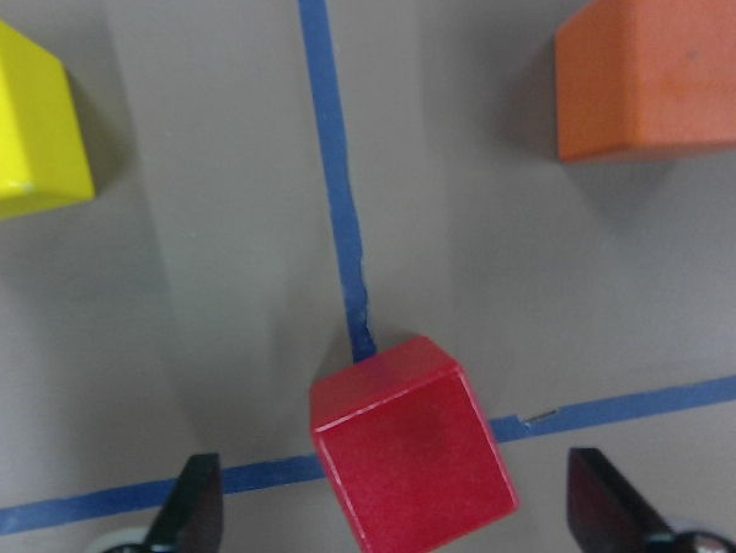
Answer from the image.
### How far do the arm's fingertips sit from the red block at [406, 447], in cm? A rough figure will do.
3 cm

